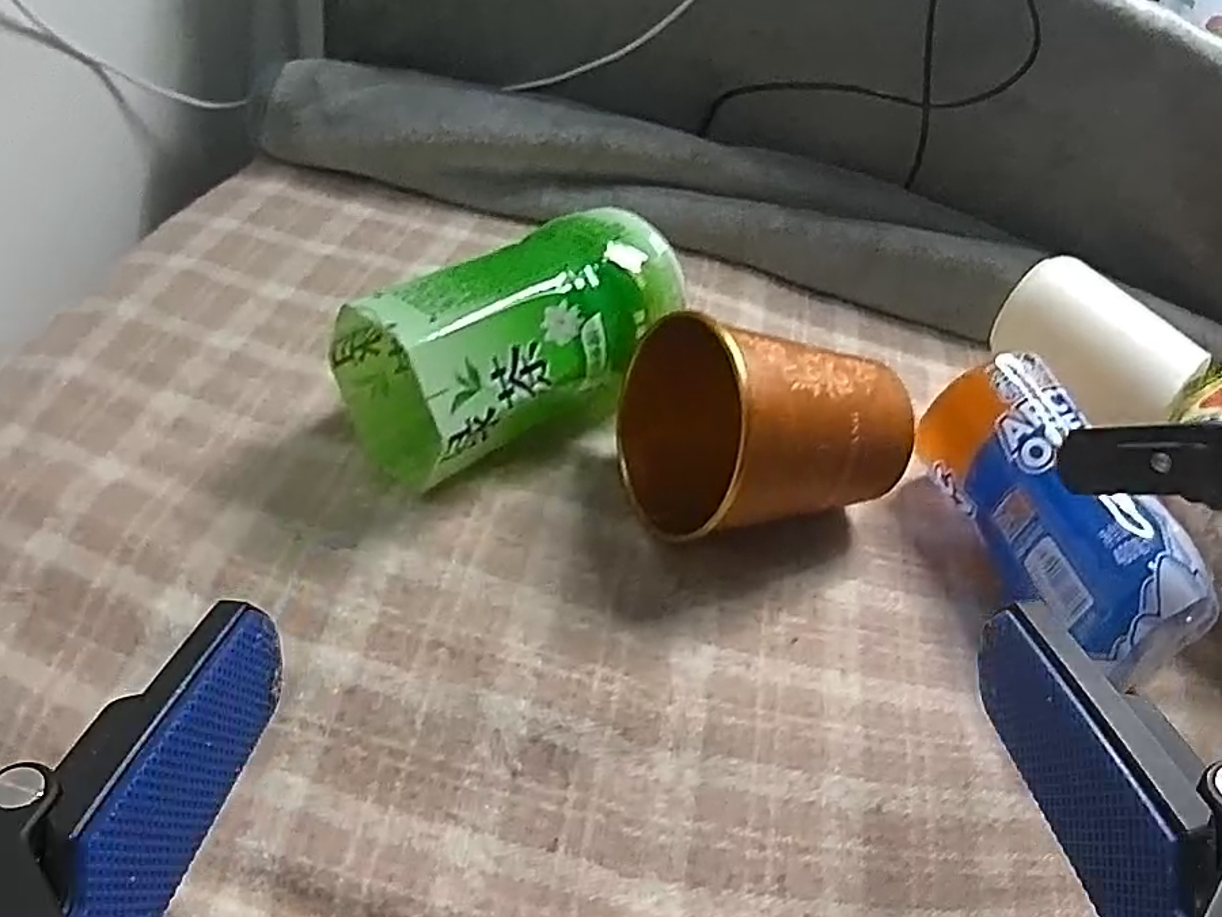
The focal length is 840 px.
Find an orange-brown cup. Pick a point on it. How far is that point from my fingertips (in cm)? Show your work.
Where the fingertips would meet: at (631, 584), depth ≈ 13.1 cm
Orange-brown cup: at (765, 444), depth ≈ 22.9 cm
Forward = object depth - fingertip depth = 22.9 - 13.1 = 9.8 cm
Right of the fingertips ≈ 3.7 cm
Down from the fingertips ≈ -1.3 cm
Straight-line distance = sqrt(forward^2 + right^2 + down^2) = sqrt(9.8^2 + 3.7^2 + (-1.3)^2) = 10.6 cm
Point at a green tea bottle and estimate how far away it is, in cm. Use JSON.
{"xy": [500, 347], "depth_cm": 24.1}
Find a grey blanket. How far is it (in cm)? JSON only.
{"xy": [649, 7], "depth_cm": 38.8}
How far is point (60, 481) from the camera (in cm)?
21.7
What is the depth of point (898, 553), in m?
0.283
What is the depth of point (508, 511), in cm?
25.7
